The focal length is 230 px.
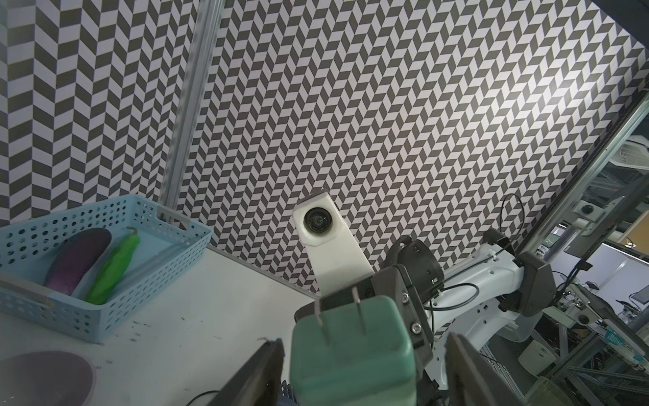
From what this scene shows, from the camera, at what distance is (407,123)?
0.563 metres

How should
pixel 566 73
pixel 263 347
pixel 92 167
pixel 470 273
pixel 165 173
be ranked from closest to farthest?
pixel 263 347, pixel 470 273, pixel 92 167, pixel 566 73, pixel 165 173

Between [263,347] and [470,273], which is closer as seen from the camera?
[263,347]

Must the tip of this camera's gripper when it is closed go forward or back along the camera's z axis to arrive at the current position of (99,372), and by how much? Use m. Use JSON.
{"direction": "forward", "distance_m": 0.241}

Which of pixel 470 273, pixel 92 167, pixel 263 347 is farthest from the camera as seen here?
pixel 92 167

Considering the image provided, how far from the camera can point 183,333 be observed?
0.437 m

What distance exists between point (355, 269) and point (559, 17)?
2.266ft

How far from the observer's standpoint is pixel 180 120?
0.581 m

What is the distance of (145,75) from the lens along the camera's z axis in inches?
18.08

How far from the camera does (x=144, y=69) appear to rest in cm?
45.4

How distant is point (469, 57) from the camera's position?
509 millimetres

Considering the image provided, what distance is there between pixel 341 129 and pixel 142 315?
555mm

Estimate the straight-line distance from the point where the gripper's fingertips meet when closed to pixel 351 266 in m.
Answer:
0.092

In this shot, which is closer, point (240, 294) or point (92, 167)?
point (92, 167)

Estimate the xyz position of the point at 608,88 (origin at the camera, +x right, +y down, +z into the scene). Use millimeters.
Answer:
(620, -275, 523)

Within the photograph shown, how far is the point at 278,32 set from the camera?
516 mm

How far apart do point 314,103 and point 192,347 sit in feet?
1.808

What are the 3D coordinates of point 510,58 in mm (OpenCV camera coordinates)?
(380, -326, 507)

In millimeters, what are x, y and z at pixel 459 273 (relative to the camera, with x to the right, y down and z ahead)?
(180, 84, 343)

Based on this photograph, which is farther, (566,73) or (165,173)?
(165,173)

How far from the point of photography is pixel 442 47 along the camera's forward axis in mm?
505

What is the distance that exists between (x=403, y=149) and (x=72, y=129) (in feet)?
2.130

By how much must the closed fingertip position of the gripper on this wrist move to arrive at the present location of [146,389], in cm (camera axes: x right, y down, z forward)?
(-29.7, 20.0, 25.0)

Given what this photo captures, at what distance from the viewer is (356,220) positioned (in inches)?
25.82

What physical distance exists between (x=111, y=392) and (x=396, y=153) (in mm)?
668

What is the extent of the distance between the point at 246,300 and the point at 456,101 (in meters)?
0.691

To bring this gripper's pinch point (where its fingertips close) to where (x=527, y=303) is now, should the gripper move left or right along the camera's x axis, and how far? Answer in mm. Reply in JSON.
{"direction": "right", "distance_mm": 299}
